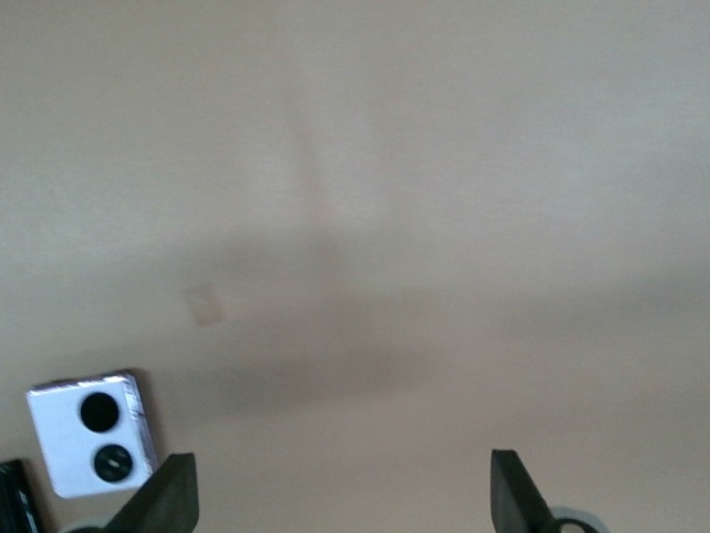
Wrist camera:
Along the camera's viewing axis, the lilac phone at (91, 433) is 37 cm out.
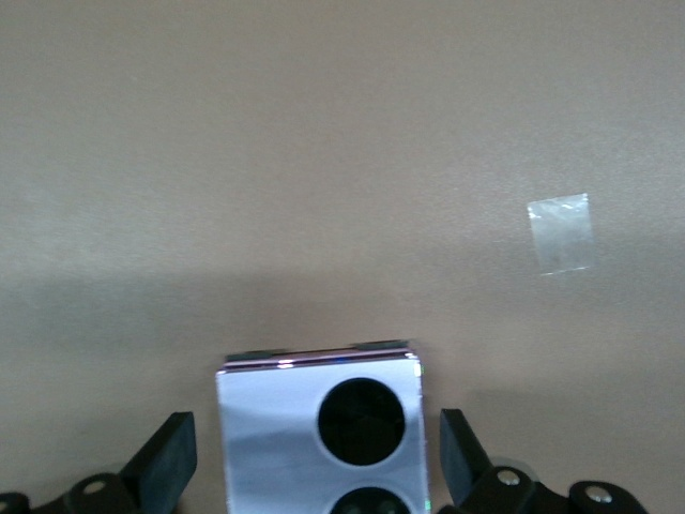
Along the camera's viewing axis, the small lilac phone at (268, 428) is 15 cm out.
